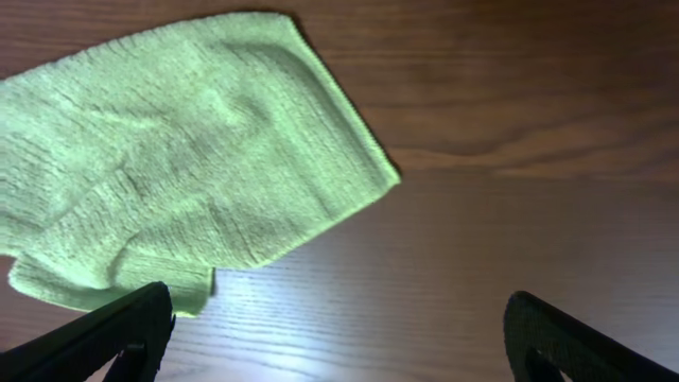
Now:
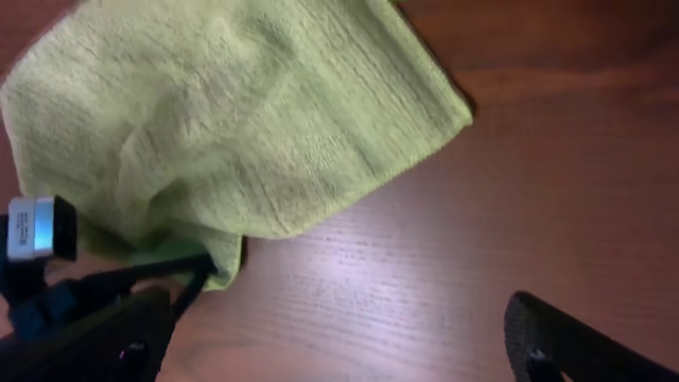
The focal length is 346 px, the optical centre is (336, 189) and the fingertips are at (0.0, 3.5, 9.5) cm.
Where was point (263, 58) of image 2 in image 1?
[249, 126]
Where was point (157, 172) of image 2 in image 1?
[142, 214]
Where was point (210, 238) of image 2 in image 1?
[182, 272]
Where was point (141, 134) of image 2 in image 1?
[121, 178]
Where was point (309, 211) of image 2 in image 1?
[277, 245]
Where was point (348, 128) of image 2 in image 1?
[310, 181]
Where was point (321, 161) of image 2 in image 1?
[287, 206]
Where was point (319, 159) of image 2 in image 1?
[286, 204]
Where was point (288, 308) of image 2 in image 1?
[245, 331]
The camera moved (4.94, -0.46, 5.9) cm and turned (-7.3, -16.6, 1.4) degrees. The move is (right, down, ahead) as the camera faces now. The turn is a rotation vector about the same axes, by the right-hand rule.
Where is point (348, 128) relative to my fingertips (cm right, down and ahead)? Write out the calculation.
Match in image 1: (310, 181)
Lens distortion: small
Corrected for the turn = (310, 181) rotated by (7.3, 16.6, -1.4) degrees = (411, 135)
Shift in x = 411 - 348 = 63 px
Pixels from centre = 411 - 336 = 75 px
Depth = (focal length * move right - pixels from centre * move ahead) / shift = (346 * 4.94 - 75 * 5.9) / 63 = (1709.24 - 442.5) / 63 = 1266.74 / 63 = 20.1 cm
Right of the camera = (x - centre x) * depth / focal length = (348 - 336) * 20.1 / 346 = 0.7 cm
Down from the camera = (y - centre y) * depth / focal length = (128 - 189) * 20.1 / 346 = -3.5 cm
From the fingertips = (right, down, depth) - fingertips = (0.7, -3.5, 20.1) - (0.0, 3.5, 9.5) = (0.7, -7.0, 10.6) cm
If I closed now, would that point be between the fingertips? no
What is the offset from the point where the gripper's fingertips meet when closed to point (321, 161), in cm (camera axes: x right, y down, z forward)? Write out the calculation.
Match in image 1: (287, 206)
Lens distortion: small
Corrected for the turn = (287, 206) rotated by (7.3, 16.6, -1.4) degrees = (388, 161)
Shift in x = 388 - 321 = 67 px
Pixels from centre = 388 - 336 = 52 px
Depth = (focal length * move right - pixels from centre * move ahead) / shift = (346 * 4.94 - 52 * 5.9) / 67 = (1709.24 - 306.8) / 67 = 1402.44 / 67 = 20.9 cm
Right of the camera = (x - centre x) * depth / focal length = (321 - 336) * 20.9 / 346 = -0.9 cm
Down from the camera = (y - centre y) * depth / focal length = (161 - 189) * 20.9 / 346 = -1.7 cm
From the fingertips = (right, down, depth) - fingertips = (-0.9, -1.7, 20.9) - (0.0, 3.5, 9.5) = (-0.9, -5.2, 11.4) cm
If I closed now, would that point be between the fingertips? no
